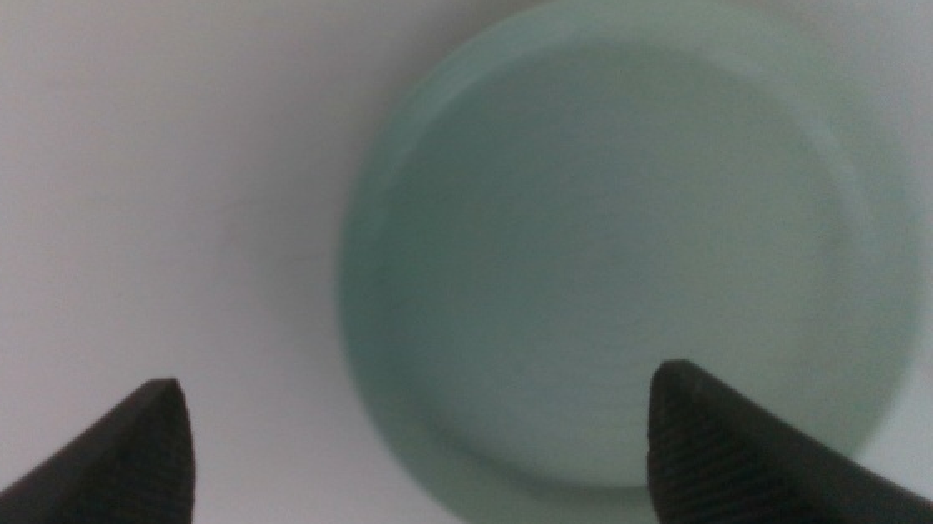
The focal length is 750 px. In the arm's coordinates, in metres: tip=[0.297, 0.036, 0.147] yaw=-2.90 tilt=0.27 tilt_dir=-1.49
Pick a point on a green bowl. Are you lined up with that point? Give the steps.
Green bowl: pixel (631, 203)
Spot straight below the gripper: (401, 282)
Gap right in the image ≈ 0.075 m
Gap up in the image ≈ 0.023 m
Image right, in the arm's axes = (cos(yaw), sin(yaw)) = (cos(-2.90), sin(-2.90)) = (-0.971, -0.239)
Image up, in the arm's axes = (-sin(yaw), cos(yaw)) = (0.239, -0.971)
Move = gap right · image right + gap up · image up = 0.075 · (-0.971, -0.239) + 0.023 · (0.239, -0.971) = (-0.067, -0.040) m
Goal = tip + move = (0.297, 0.036) + (-0.067, -0.040) = (0.230, -0.004) m
Distance to move = √((-0.067)² + (-0.040)²) = 0.078 m
Lined up (within 0.02 m)? 0.078 ≥ 0.02, so no
